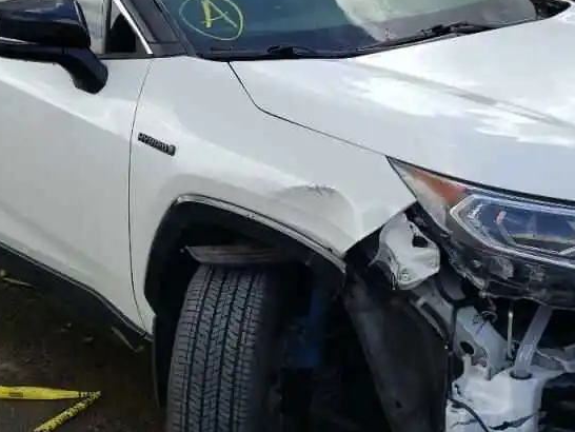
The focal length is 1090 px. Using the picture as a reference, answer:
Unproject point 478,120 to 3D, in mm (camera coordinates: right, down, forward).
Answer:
(446, -222, 2537)

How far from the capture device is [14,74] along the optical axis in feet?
11.3

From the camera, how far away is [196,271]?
9.52 feet

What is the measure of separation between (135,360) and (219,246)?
1477mm

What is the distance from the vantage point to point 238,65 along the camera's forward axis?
291cm

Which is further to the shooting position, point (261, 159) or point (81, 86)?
point (81, 86)

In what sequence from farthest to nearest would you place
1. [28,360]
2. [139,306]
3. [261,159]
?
[28,360]
[139,306]
[261,159]

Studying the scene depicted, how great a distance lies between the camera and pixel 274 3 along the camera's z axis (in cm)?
325

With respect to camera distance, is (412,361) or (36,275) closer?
(412,361)

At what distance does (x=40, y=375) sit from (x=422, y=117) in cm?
214

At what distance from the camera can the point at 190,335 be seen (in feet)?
9.06

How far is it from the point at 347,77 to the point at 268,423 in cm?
91

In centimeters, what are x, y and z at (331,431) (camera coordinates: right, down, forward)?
(12, 58, 289)

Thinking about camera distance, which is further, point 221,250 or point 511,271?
point 221,250

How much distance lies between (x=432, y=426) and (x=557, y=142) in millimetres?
700

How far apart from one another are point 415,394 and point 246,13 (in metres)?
1.30

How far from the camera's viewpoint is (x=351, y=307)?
2.47 meters

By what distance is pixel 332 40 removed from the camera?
10.3ft

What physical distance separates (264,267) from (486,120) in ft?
2.14

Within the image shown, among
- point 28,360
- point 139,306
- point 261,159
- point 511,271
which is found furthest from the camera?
point 28,360

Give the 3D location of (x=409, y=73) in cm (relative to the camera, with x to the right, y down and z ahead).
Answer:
(32, -37, 287)

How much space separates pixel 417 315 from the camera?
2.37 m

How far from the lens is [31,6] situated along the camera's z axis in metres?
2.96
